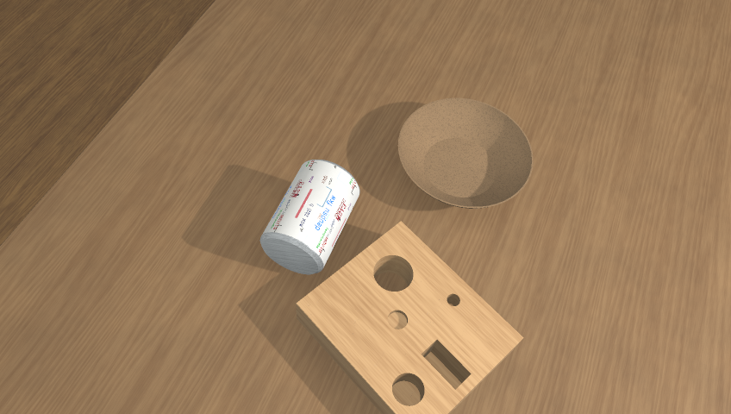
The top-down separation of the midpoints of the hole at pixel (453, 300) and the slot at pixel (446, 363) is 6.8 cm.
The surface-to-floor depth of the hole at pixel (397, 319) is 0.6 cm.
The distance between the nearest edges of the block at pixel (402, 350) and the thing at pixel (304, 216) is 1.5 cm.
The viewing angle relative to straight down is 32 degrees.
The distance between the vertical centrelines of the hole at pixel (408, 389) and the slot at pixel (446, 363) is 4.6 cm.
